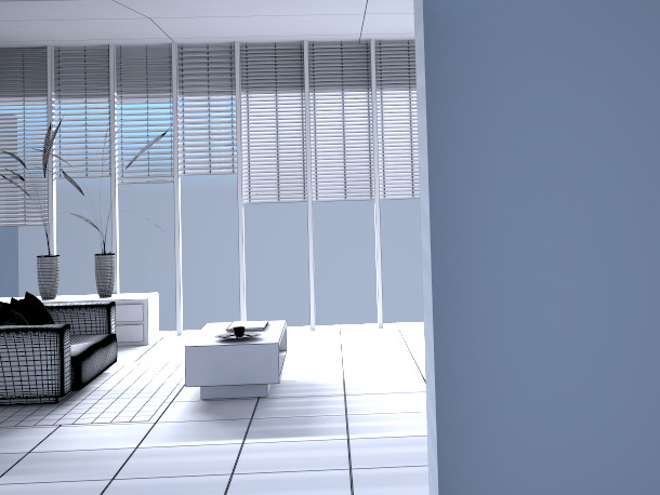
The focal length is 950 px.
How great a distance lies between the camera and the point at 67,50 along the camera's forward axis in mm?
10089

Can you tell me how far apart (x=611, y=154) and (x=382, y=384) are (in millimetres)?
3703

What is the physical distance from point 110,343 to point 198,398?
1.33 m

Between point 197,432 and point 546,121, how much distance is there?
124 inches

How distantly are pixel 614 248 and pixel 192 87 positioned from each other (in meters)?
6.98

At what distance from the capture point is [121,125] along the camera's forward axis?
10.1 meters

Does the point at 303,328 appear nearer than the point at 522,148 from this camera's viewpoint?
No

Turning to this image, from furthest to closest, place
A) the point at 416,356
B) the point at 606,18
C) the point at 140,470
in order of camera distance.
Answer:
the point at 416,356
the point at 140,470
the point at 606,18

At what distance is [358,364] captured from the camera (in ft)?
26.3

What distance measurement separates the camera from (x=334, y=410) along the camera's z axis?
640 centimetres

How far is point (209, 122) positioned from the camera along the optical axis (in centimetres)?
1010

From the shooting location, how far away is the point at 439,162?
384 cm

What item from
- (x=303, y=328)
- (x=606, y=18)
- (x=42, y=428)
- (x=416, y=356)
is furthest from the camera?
(x=303, y=328)

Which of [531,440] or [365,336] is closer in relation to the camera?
[531,440]

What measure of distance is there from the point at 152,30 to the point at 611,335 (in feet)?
21.5

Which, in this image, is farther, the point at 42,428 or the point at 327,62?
the point at 327,62

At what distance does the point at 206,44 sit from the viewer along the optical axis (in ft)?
33.3

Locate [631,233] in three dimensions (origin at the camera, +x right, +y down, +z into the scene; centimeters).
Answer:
(123, -5, 386)

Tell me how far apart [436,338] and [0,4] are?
18.4 feet

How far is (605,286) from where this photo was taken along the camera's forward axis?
387 cm

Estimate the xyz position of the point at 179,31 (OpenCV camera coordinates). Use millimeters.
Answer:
(-1489, -2122, 9302)

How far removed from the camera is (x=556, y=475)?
3.91 metres

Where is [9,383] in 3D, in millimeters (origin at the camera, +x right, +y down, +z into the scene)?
(-2192, 915, 6796)
